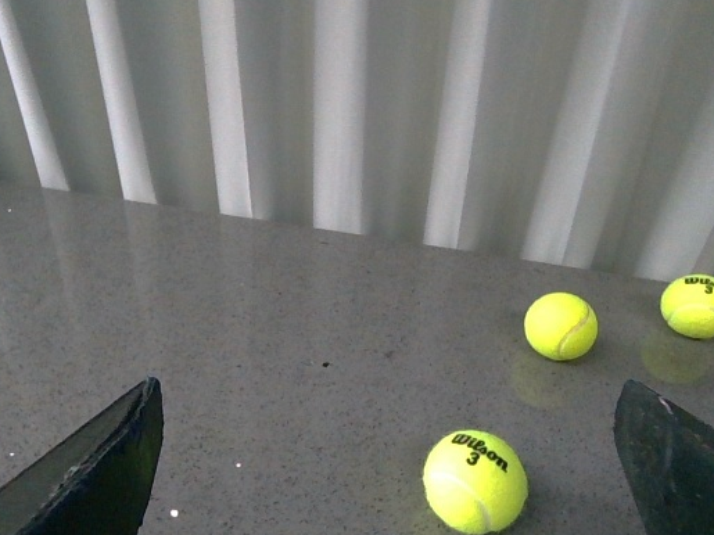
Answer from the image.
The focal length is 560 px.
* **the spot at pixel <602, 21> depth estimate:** 22.9 inches
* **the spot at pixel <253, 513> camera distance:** 14.6 inches
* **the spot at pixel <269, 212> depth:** 30.7 inches
